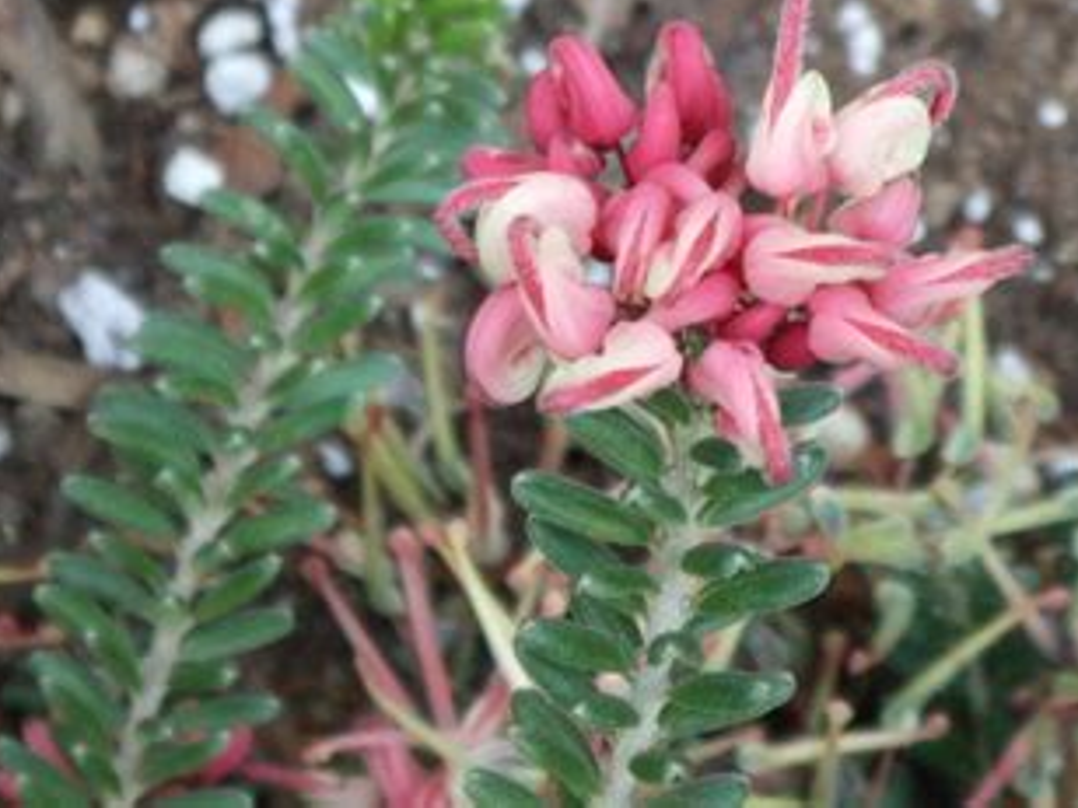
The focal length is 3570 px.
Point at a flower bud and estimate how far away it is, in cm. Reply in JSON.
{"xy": [806, 264], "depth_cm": 23.7}
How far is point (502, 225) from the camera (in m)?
0.239
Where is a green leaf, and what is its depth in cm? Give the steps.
Location: (579, 508)
Endpoints: (512, 484), (649, 536)
Apparent size = √((649 - 512)² + (536 - 484)²) = 147 px
Physical size ≈ 1.1 cm
Depth = focal length × physical size / apparent size = 3570 × 1.1 / 147 = 26.7 cm
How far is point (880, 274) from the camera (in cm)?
24.1
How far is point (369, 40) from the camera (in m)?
0.335
